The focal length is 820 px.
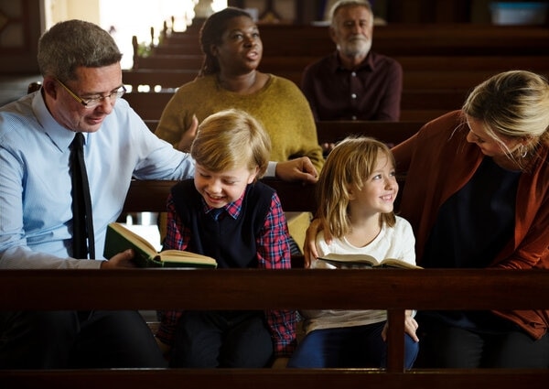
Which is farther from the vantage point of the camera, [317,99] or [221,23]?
[317,99]

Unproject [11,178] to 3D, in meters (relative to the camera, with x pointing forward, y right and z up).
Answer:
(2.41, -0.77, 0.05)

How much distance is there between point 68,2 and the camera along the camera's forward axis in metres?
15.1

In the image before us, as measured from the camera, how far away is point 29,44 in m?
12.6

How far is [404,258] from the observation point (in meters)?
2.52

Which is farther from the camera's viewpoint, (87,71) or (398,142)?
(398,142)

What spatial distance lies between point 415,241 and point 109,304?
115 cm

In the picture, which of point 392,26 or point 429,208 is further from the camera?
point 392,26

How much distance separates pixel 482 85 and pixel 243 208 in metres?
0.82

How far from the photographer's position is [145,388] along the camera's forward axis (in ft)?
6.53

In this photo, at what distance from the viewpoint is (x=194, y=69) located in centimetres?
652

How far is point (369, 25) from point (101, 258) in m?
2.79

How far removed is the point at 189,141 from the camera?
339cm

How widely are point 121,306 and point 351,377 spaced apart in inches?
22.8

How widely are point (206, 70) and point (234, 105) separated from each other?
298 millimetres

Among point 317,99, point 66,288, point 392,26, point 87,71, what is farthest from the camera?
point 392,26

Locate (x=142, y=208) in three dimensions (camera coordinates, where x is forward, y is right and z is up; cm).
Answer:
(301, -48, -5)

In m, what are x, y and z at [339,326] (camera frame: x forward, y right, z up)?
(2.49, 0.20, -0.40)

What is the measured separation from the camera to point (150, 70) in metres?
6.01

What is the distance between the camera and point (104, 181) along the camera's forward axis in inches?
106

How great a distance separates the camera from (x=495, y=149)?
2490mm

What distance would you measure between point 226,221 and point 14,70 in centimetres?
1098

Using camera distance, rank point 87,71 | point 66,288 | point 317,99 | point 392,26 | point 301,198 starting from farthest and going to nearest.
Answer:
point 392,26, point 317,99, point 301,198, point 87,71, point 66,288
